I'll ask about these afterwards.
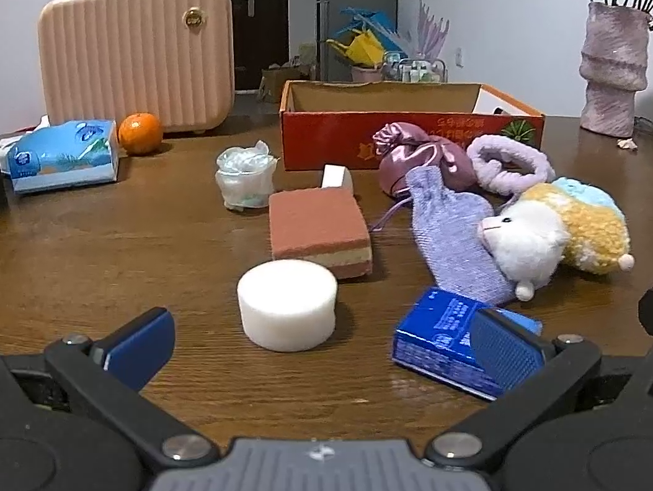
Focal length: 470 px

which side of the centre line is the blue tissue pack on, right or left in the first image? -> Right.
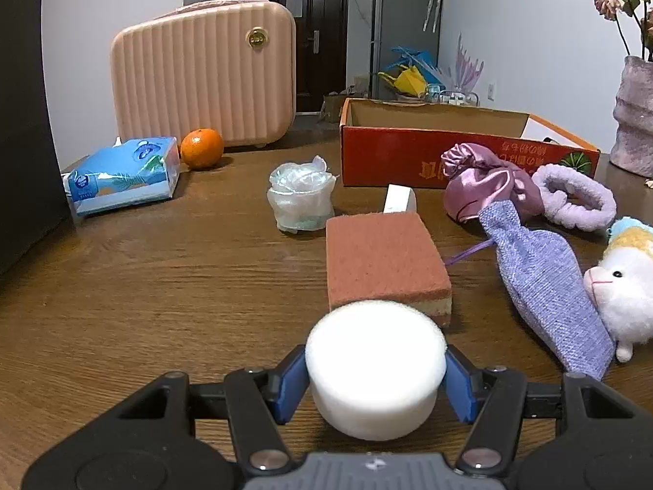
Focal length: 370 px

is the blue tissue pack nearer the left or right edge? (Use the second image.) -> Left.
